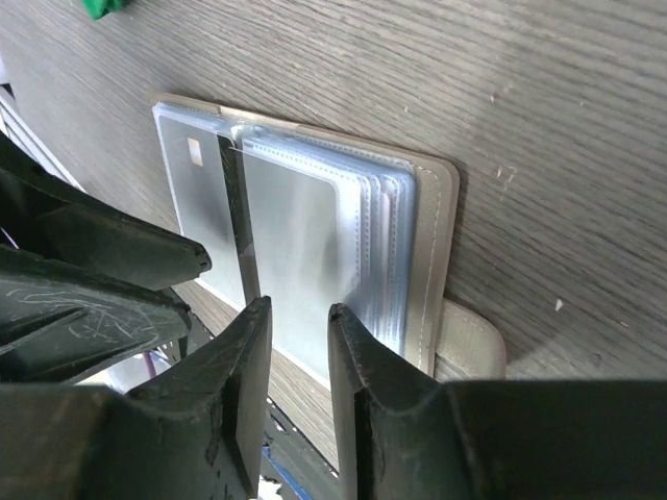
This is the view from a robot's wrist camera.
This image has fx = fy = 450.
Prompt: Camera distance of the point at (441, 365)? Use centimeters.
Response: 15 centimeters

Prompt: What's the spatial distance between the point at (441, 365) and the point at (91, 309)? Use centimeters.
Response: 12 centimeters

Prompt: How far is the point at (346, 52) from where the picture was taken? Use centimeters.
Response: 12 centimeters

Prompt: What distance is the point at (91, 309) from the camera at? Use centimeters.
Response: 15 centimeters

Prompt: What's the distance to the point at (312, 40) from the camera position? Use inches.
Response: 5 inches

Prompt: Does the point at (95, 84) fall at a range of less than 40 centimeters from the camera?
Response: yes

